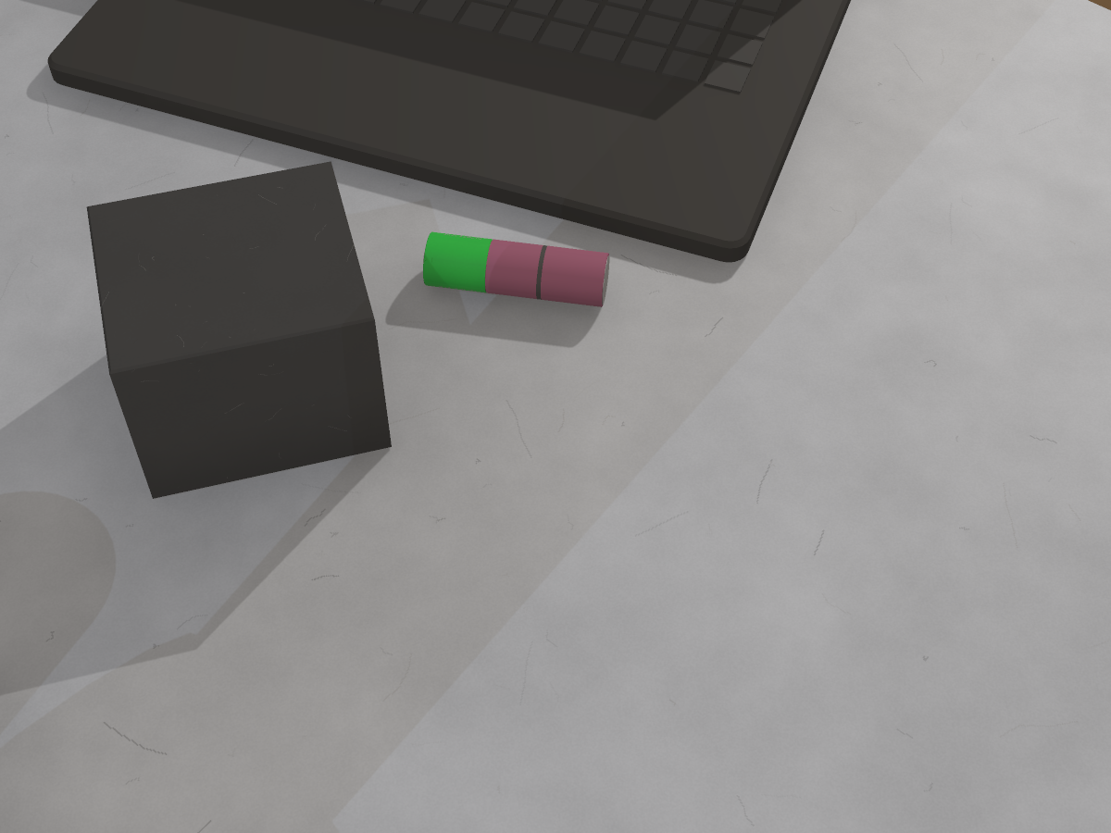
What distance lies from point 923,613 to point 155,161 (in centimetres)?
36.5

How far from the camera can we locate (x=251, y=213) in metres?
0.545

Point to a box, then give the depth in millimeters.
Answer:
[238,329], 512 millimeters

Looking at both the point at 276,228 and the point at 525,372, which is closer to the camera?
the point at 276,228

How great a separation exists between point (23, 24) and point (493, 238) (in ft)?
0.838

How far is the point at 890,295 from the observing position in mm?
618

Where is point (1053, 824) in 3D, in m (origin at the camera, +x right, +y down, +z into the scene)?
(0.153, 0.125, 0.485)

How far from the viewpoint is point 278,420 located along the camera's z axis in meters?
0.542

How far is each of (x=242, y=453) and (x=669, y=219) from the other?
195 millimetres

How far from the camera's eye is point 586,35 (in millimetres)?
696

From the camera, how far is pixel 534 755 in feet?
1.634

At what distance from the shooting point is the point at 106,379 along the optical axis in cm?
59.1

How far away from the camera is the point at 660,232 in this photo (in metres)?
0.626

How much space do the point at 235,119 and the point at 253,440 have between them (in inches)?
7.14

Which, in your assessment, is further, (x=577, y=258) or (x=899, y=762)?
(x=577, y=258)

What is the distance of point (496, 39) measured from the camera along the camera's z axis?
2.276ft

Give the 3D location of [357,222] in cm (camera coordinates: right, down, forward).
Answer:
(-8.0, -7.9, 64.1)

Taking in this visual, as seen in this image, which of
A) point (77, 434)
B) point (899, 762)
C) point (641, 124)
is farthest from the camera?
point (641, 124)
